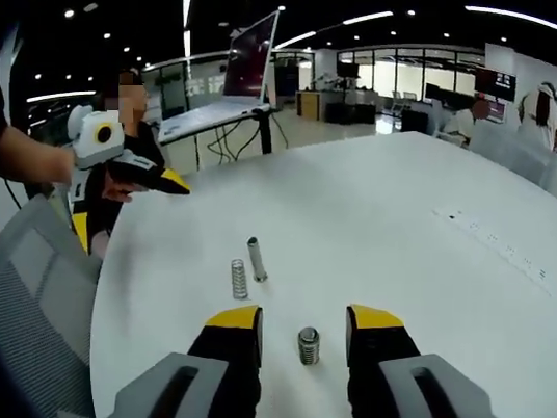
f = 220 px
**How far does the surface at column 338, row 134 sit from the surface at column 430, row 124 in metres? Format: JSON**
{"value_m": 2.1}

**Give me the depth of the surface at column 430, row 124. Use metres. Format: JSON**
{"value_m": 3.5}

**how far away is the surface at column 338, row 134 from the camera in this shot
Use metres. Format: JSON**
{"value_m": 3.8}

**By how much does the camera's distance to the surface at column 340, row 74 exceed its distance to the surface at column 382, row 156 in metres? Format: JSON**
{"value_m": 3.5}

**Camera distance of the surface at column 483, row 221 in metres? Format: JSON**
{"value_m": 0.3}

